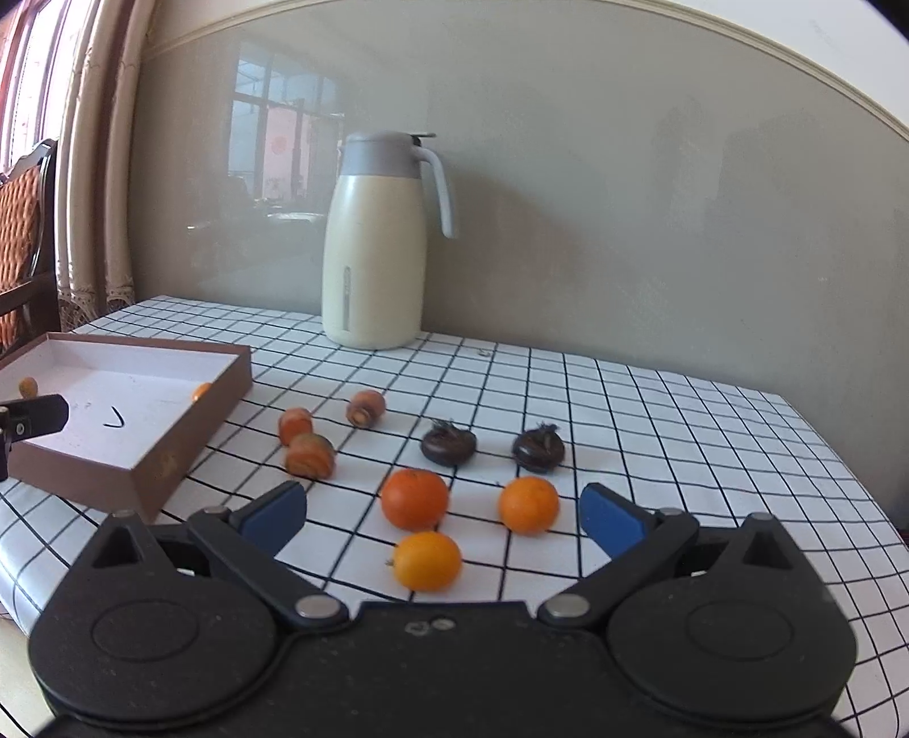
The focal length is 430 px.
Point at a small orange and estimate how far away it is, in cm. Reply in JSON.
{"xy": [528, 500], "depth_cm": 25.1}
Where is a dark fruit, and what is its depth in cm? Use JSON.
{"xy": [538, 449], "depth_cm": 31.8}
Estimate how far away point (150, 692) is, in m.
0.031
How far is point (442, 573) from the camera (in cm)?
20.4
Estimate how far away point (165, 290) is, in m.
0.716
